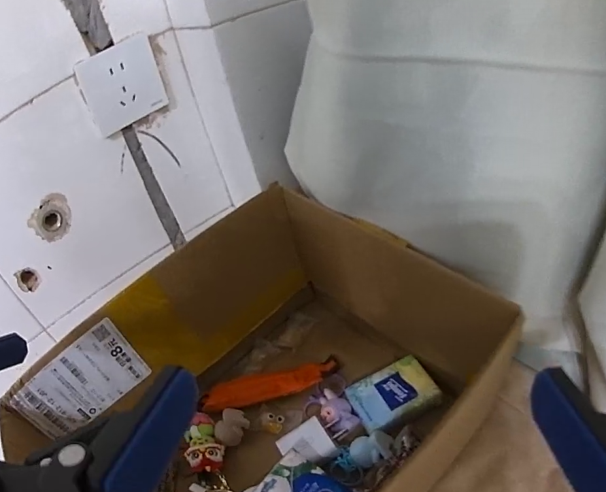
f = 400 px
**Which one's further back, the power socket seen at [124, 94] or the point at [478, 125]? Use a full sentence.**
Of the power socket seen at [124, 94] and the point at [478, 125], the camera is farther from the power socket seen at [124, 94].

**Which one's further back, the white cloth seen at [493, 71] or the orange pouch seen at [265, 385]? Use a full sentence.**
Of the white cloth seen at [493, 71] and the orange pouch seen at [265, 385], the camera is farther from the orange pouch.

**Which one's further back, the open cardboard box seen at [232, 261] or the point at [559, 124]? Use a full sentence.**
Of the open cardboard box seen at [232, 261] and the point at [559, 124], the camera is farther from the open cardboard box seen at [232, 261].

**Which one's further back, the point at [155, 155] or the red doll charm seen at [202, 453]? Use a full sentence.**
Of the point at [155, 155] and the red doll charm seen at [202, 453], the camera is farther from the point at [155, 155].

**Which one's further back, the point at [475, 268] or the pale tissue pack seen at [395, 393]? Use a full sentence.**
Of the point at [475, 268] and the pale tissue pack seen at [395, 393], the camera is farther from the pale tissue pack seen at [395, 393].

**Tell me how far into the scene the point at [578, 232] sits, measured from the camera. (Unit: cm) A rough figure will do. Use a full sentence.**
The camera is separated from the point at [578, 232] by 17 cm.

